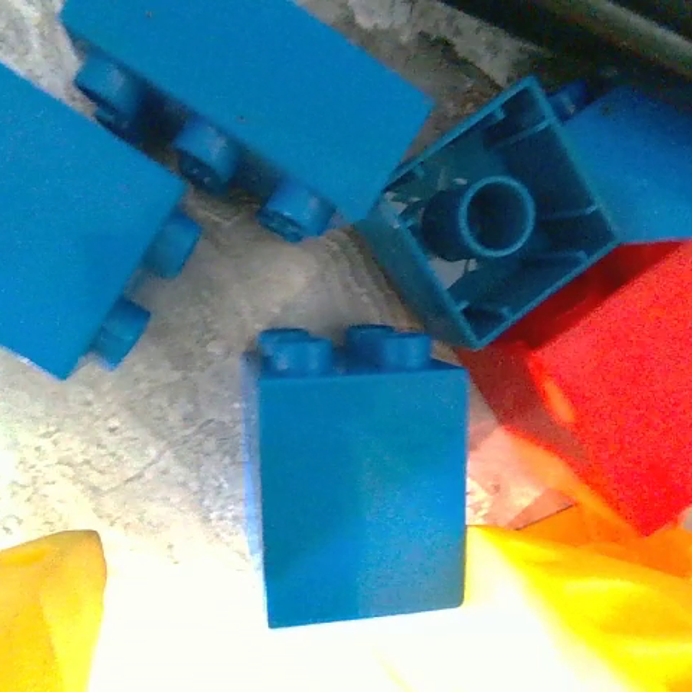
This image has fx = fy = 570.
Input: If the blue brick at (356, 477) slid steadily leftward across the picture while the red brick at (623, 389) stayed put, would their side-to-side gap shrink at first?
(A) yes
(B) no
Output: (B)
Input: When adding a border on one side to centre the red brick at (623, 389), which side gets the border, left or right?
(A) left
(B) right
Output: (B)
